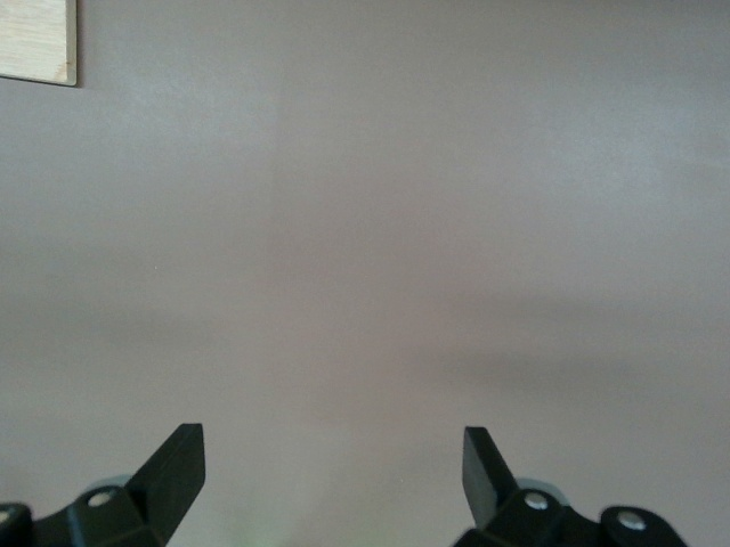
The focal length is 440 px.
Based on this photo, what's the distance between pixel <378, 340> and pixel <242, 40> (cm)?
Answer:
39
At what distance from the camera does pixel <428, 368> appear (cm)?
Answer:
58
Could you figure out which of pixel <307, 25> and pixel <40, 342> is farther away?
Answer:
pixel <40, 342>
